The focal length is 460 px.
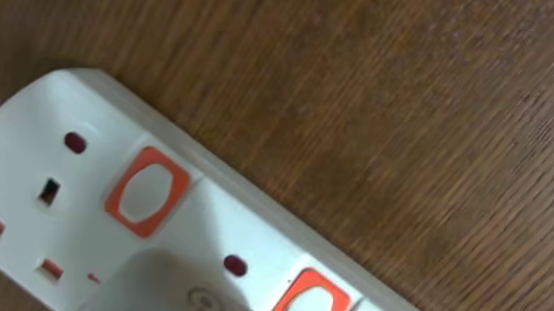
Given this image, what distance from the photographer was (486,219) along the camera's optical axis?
0.130 meters

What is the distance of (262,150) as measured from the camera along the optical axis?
141mm

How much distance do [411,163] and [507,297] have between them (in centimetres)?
4.9

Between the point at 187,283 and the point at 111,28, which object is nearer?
the point at 187,283

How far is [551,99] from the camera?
121 mm

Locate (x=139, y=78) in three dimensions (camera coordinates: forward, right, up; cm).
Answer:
(14.6, -4.3, 2.4)

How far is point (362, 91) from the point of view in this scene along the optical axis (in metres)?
0.132

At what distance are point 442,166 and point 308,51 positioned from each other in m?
0.050

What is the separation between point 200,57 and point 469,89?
7.7 centimetres

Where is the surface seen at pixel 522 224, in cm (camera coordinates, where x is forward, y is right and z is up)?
(12.8, 6.9, -1.9)

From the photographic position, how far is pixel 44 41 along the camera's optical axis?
5.96 inches

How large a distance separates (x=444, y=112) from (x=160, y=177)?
79 mm

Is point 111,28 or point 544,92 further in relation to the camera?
point 111,28

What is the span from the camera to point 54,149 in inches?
5.03

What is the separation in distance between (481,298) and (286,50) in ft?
0.306

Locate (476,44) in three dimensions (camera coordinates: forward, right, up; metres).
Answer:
(0.123, 0.053, 0.029)

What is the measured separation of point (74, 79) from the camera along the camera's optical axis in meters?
0.124

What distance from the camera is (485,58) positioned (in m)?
0.123

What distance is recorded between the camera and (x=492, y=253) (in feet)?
0.429

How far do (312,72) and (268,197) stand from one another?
0.129 feet

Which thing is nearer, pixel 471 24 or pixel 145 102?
pixel 471 24
